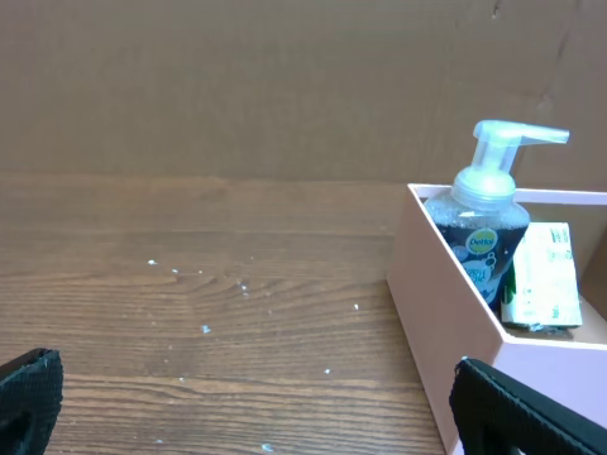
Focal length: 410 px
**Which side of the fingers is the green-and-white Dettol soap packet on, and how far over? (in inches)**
9 inches right

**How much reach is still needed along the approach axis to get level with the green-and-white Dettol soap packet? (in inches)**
~8 inches

